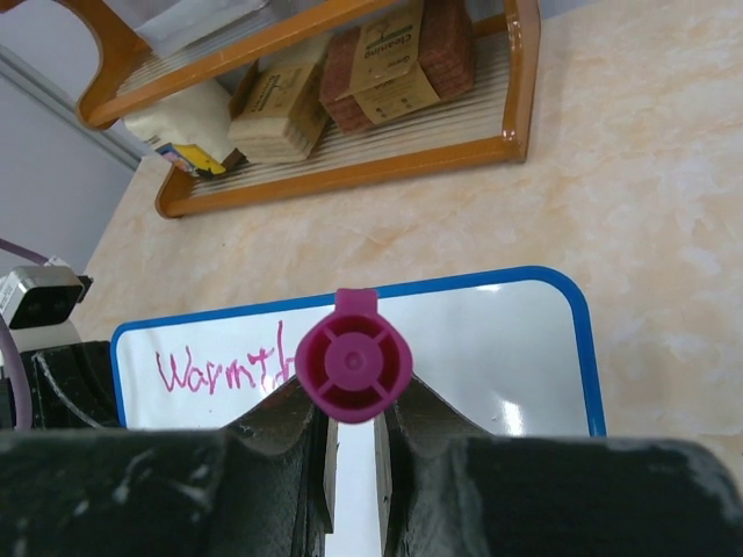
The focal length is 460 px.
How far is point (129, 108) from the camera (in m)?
0.498
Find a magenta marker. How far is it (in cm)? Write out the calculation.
Location: (354, 362)
Endpoints: (325, 317), (385, 408)
Size in pixels = √((385 - 325)² + (408 - 317)²) = 109 px
Actual size ≈ 1.8 cm
Depth = focal length · actual size / size in pixels = 460 · 1.8 / 109 = 7.6 cm
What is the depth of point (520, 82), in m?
0.376
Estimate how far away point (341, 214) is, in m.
0.472
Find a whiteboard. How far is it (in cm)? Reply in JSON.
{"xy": [499, 339], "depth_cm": 18.9}
